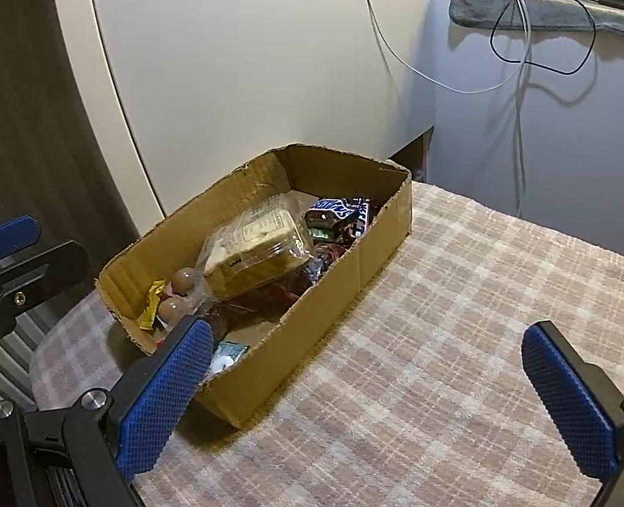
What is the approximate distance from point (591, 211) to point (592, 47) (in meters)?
0.335

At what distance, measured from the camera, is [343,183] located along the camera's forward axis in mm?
390

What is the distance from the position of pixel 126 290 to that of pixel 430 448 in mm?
275

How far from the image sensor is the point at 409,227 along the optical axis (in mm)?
355

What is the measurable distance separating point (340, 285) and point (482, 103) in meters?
0.612

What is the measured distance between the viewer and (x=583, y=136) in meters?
0.542

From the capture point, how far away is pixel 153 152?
1.266 ft

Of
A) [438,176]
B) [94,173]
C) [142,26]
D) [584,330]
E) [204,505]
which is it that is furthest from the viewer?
[438,176]

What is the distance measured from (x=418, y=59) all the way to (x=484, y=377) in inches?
25.16

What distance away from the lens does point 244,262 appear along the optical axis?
0.884 feet

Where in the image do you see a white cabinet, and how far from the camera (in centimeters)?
[252,31], 40.2 centimeters

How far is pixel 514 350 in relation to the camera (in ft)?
0.795

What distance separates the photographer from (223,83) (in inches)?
16.14

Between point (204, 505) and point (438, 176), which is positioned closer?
point (204, 505)

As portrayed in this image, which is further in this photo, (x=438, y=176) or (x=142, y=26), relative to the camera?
(x=438, y=176)

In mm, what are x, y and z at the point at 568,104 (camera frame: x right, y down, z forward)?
(466, -268, 531)

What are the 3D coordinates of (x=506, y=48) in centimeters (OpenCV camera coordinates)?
(35.8, -38.1, 55.9)

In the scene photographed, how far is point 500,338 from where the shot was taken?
0.253m

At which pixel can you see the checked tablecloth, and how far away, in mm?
(484, 378), 233 mm
